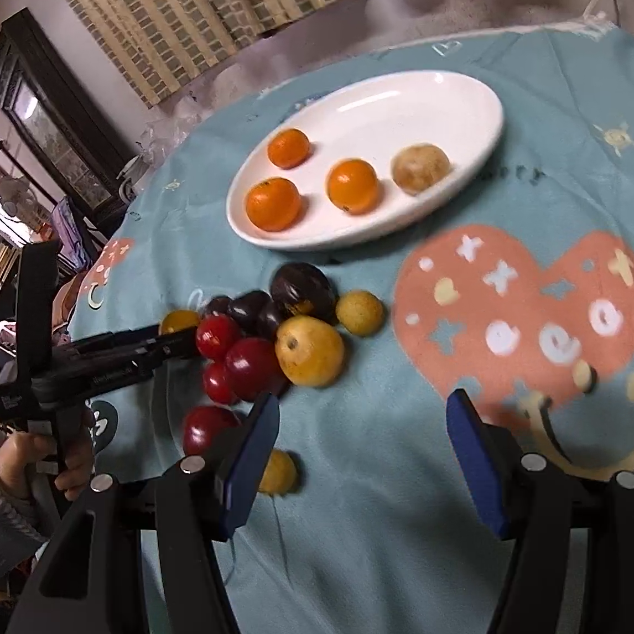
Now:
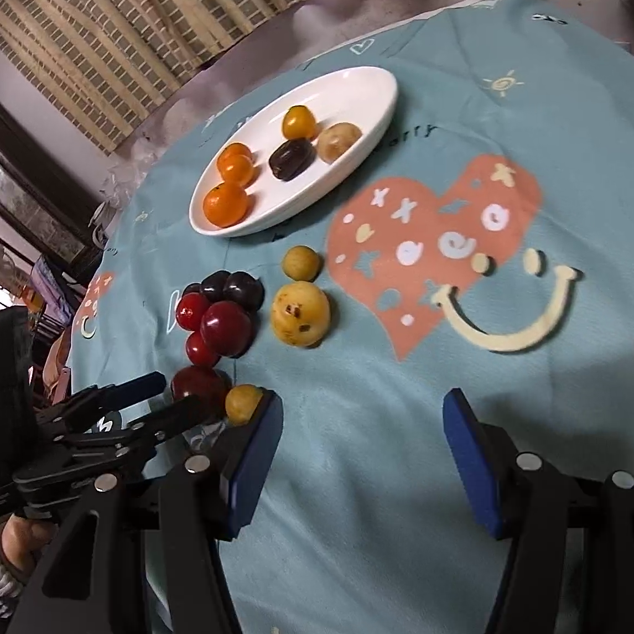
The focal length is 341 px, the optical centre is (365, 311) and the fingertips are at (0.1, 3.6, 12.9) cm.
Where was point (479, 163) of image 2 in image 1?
[594, 240]
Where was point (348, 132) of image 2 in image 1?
[431, 160]
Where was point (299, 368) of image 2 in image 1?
[342, 446]
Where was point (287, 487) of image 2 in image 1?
[312, 578]
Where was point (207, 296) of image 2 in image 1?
[237, 320]
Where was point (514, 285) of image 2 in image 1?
[611, 411]
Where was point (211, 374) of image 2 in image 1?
[230, 418]
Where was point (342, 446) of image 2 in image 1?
[381, 550]
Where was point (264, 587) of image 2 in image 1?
out of view
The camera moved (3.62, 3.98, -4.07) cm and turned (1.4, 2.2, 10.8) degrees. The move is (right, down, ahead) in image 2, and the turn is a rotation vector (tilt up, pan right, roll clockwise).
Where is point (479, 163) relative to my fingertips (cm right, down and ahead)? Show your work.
Match in image 1: (594, 240)
Lens distortion: too large to triangulate
Estimated depth ≈ 20.1 cm
Right of the camera ≈ 7.5 cm
Down from the camera ≈ -9.8 cm
Offset = (right, down, depth) - fingertips = (7.5, -9.8, 20.1) - (0.1, 3.6, 12.9) = (7.4, -13.4, 7.2) cm
Between the fingers? no
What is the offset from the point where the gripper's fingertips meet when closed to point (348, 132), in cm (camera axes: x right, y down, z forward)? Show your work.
Match in image 1: (431, 160)
Lens distortion: too large to triangulate
Estimated depth ≈ 25.1 cm
Right of the camera ≈ -1.4 cm
Down from the camera ≈ -14.6 cm
Offset = (right, down, depth) - fingertips = (-1.4, -14.6, 25.1) - (0.1, 3.6, 12.9) = (-1.5, -18.2, 12.2) cm
Between the fingers? no
